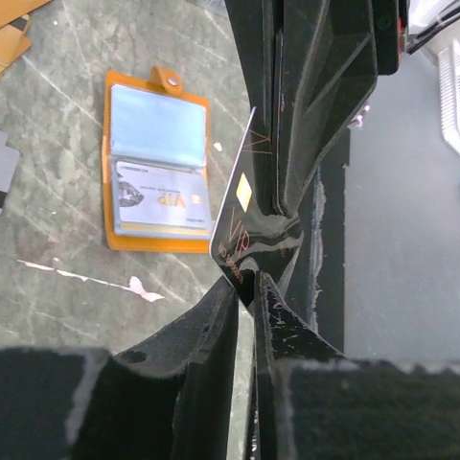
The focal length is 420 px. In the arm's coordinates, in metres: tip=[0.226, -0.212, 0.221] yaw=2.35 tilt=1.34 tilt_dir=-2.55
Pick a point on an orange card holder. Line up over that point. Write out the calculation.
Orange card holder: pixel (164, 83)
Spot straight below the gripper: (80, 341)
Offset right in the picture ≈ 0.021 m
Offset up in the picture ≈ 0.219 m
Picture right, in the arm's axes = (cos(yaw), sin(yaw)) = (cos(2.35), sin(2.35)) = (-0.703, 0.711)
Picture up, in the arm's axes = (-sin(yaw), cos(yaw)) = (-0.711, -0.703)
Move = offset right · picture right + offset up · picture up = 0.021 · (-0.703, 0.711) + 0.219 · (-0.711, -0.703) = (-0.170, -0.139) m
Target = tip + move = (0.226, -0.212) + (-0.170, -0.139) = (0.056, -0.351) m
Distance to move = √((-0.170)² + (-0.139)²) = 0.220 m
Already lined up (within 0.02 m)? 0.220 ≥ 0.02, so no
